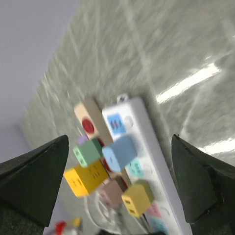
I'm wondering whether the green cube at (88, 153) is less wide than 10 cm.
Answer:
yep
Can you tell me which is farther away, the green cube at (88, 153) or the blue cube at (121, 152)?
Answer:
Probably the green cube.
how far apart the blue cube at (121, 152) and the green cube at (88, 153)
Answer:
About 0.081 m, straight-line.
